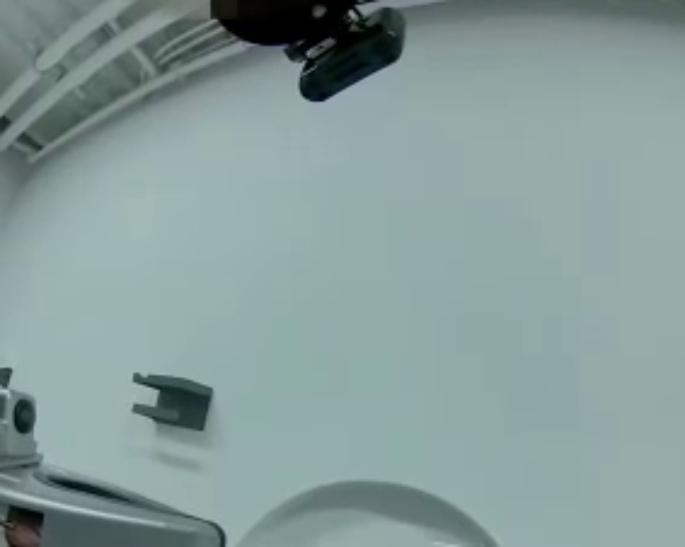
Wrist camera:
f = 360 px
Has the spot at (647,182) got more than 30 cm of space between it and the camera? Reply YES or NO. YES
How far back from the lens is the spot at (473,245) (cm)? around 73.9 cm
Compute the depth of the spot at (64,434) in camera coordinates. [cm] around 87.7 cm
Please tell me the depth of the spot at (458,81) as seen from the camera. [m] around 1.058 m
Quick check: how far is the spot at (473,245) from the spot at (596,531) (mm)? around 570 mm
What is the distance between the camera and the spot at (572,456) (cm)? around 46.4 cm
